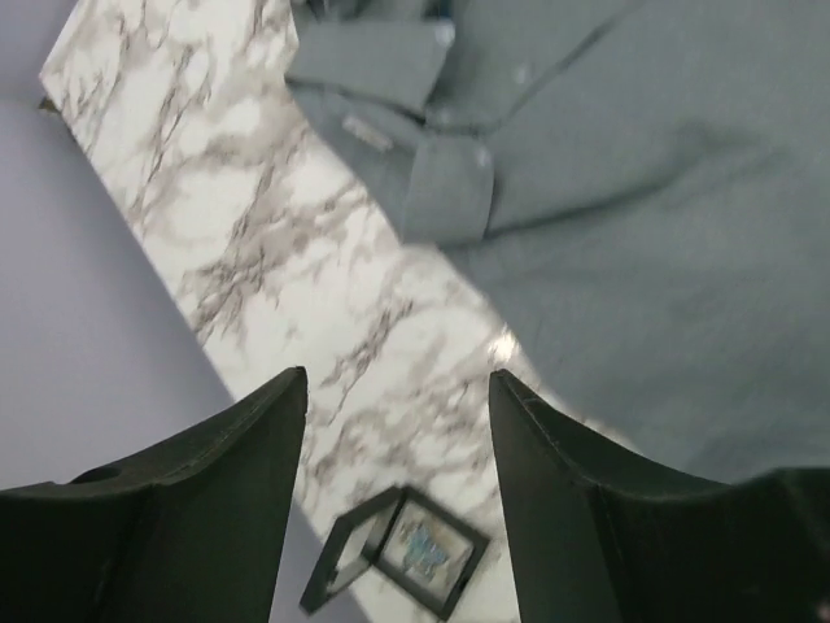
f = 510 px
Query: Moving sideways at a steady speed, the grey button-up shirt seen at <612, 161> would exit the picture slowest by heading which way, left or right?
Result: left
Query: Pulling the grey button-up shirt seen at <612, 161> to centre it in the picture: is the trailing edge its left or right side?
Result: right
